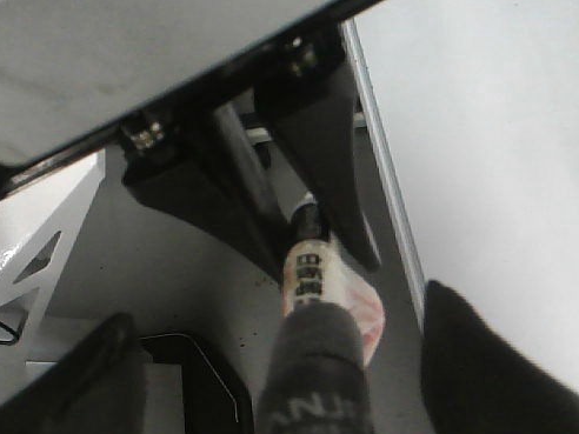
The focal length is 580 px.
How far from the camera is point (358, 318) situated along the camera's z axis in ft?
0.471

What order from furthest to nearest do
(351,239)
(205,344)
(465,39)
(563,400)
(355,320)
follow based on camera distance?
(205,344) > (465,39) > (351,239) > (355,320) > (563,400)

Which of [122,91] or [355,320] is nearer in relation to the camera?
[122,91]

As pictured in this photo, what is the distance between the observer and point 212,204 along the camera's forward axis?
15.4 centimetres

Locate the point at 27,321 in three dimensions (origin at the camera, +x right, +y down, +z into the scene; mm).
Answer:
(-230, 92, 511)

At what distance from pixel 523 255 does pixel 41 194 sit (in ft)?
1.122

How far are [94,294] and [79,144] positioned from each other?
110.1cm

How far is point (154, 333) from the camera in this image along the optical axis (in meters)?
1.131

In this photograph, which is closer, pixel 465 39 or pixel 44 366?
pixel 465 39

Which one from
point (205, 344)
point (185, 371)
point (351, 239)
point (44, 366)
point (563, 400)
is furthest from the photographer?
point (205, 344)

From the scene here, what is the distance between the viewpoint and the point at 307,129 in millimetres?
144

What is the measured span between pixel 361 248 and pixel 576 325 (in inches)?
9.34

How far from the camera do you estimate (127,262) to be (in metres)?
1.192

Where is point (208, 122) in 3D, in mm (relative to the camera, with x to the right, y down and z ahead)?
(-20, -23, 142)

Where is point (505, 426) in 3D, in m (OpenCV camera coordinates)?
(0.029, 0.028, 0.081)

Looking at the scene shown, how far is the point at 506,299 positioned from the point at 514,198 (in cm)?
6.8

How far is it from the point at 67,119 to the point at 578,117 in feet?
1.130

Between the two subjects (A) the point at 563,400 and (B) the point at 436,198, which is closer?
(A) the point at 563,400

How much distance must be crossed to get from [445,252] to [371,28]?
231 mm

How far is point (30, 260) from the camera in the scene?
0.449 meters

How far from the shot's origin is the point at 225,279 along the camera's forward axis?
1175 millimetres

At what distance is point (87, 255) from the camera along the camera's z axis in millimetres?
1204

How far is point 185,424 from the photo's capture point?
0.982 m
